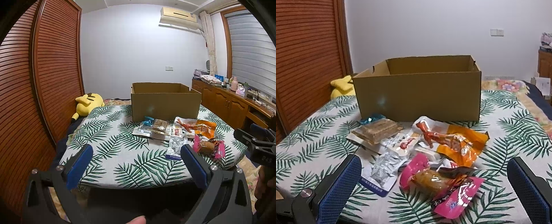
the spot at 387,55 camera range - 7 ft.
distance from the spot at 543,41 to the spot at 300,131 - 8 ft.
farther item, the empty cardboard box at 419,96 vs the spot at 439,25 - The spot at 439,25.
the spot at 479,60 distance to camera - 7 ft.
the spot at 543,41 distance from lens - 5 ft.
